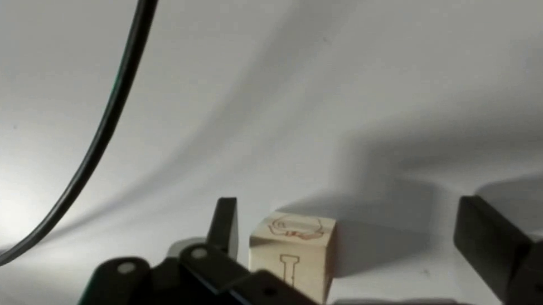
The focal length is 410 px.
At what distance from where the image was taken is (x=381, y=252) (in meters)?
0.179

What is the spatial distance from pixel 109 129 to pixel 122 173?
0.084 ft

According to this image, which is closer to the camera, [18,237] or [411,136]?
[411,136]

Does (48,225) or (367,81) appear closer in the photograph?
(367,81)

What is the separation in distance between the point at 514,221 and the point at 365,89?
0.079 metres

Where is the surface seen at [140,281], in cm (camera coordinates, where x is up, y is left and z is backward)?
(-3.2, 3.3, -10.2)

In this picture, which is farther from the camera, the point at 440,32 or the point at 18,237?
the point at 18,237

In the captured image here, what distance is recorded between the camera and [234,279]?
9.9cm

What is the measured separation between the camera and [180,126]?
0.632 feet

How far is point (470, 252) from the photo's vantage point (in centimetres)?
14.8

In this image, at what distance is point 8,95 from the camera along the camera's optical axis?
216mm

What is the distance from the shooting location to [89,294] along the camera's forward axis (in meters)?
0.097

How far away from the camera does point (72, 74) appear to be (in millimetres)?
203

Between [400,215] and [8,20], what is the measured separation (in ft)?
0.690

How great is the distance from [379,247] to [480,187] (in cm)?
4.8

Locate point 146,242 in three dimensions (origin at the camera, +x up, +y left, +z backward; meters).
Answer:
(-0.047, 0.065, -0.212)

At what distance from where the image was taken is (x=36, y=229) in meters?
0.228
